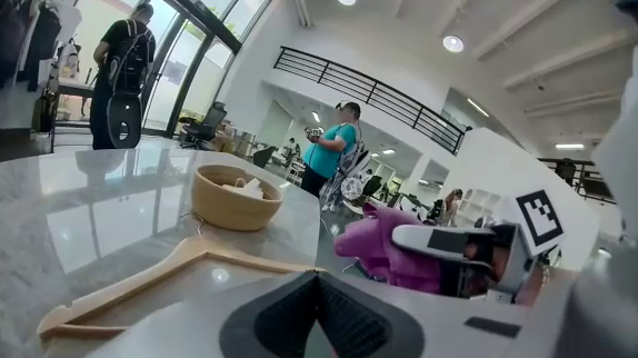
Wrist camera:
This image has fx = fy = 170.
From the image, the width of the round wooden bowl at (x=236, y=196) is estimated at 20.0 centimetres.
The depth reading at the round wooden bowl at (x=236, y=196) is 31.4 centimetres.
